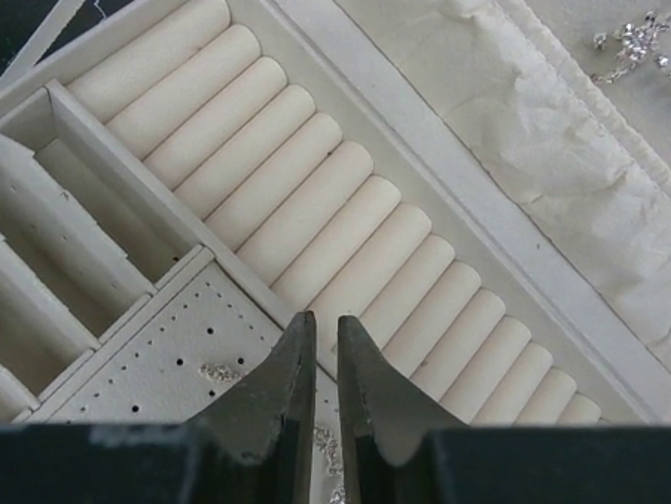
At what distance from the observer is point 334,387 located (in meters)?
0.174

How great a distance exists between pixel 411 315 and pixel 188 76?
10.5 centimetres

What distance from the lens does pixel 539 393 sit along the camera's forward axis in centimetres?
20.7

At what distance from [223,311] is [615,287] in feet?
0.428

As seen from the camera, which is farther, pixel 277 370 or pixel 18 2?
pixel 18 2

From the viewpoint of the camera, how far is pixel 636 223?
17.4cm

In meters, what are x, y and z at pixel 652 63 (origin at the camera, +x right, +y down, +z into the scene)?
(0.081, -0.048, 0.148)

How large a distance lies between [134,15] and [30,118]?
42 mm

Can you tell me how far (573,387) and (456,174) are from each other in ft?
0.294

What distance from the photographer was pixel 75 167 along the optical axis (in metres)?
0.186

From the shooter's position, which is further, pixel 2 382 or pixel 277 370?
pixel 2 382

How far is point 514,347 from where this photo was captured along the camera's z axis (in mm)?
205

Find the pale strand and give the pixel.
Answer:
[634, 37]

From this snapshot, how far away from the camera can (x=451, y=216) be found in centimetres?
19.4

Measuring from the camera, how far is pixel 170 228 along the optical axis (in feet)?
0.575

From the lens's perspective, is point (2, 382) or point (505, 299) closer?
point (2, 382)

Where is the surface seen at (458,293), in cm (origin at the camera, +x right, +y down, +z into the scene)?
(4.3, 1.4, 20.2)

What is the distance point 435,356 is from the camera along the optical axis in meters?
0.195
